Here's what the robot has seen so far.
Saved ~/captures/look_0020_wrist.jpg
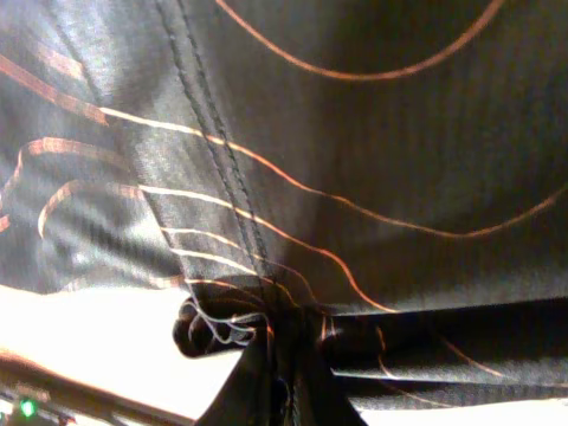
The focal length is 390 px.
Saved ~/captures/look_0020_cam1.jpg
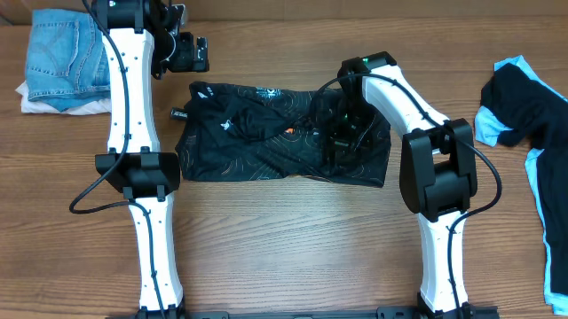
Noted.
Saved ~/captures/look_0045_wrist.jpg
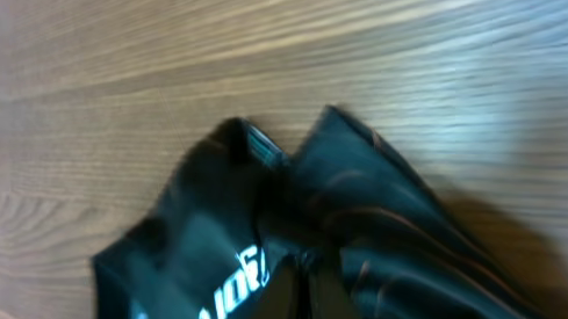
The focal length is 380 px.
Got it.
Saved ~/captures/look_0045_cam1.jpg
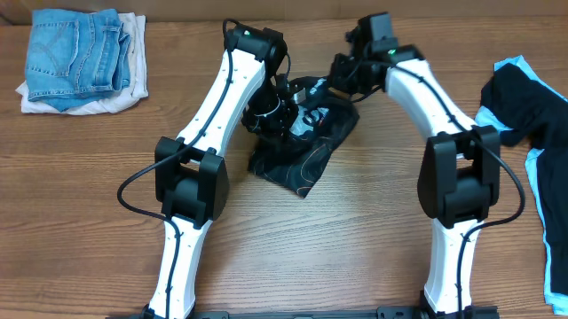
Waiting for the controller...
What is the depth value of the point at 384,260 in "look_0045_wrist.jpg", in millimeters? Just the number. 152
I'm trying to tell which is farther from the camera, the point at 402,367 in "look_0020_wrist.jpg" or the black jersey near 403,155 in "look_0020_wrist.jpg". point at 402,367 in "look_0020_wrist.jpg"
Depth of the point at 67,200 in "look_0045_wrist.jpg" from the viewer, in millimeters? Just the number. 311
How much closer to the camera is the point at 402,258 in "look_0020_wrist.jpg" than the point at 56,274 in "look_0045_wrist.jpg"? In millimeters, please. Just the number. 247
